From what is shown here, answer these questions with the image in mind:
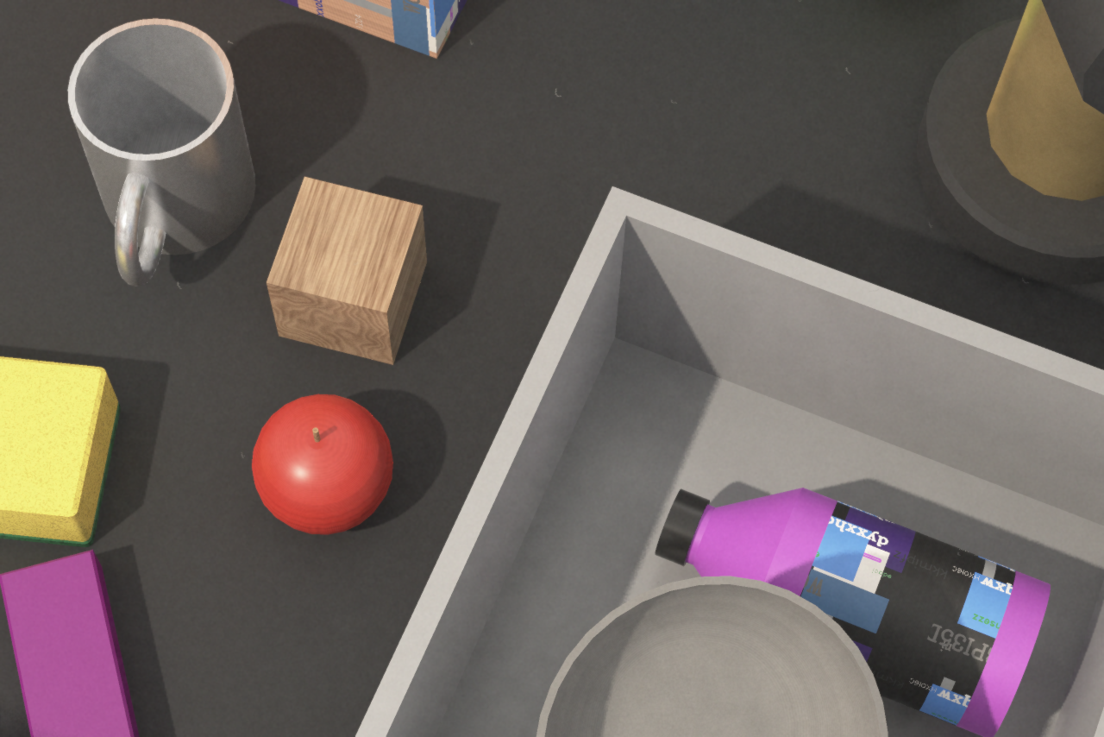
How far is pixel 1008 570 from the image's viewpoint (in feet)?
2.97

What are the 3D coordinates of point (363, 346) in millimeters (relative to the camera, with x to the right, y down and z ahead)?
(-85, -10, 992)

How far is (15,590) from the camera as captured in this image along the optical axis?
93.0 centimetres

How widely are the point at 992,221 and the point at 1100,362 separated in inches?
3.22

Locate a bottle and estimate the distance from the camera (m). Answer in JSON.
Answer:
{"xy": [881, 592], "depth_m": 0.886}

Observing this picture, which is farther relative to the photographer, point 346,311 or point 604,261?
point 346,311

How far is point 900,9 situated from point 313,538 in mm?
389

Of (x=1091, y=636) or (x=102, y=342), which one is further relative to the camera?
(x=102, y=342)

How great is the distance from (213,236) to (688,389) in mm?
230

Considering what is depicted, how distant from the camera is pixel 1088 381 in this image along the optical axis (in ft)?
2.86

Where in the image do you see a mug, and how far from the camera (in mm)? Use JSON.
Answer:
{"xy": [159, 112], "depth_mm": 1037}

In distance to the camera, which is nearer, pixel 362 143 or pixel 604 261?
pixel 604 261

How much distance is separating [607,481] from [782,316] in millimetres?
116

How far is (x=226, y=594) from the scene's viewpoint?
0.96 metres

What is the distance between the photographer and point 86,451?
0.94 m

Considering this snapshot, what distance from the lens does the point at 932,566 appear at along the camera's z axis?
893mm

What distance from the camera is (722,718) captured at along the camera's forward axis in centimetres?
83.2

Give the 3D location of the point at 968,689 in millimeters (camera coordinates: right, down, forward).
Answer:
(166, 128, 883)

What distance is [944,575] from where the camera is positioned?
0.89 metres
